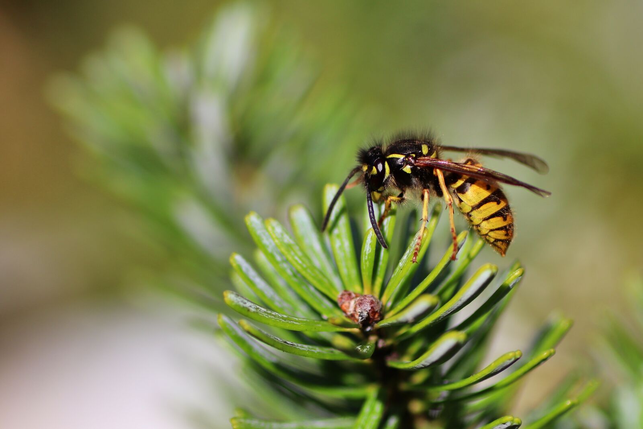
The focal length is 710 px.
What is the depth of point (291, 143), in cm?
6.7
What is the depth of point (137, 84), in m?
0.067
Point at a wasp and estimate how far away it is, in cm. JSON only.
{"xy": [439, 181], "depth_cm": 5.7}
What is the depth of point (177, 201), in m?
0.064
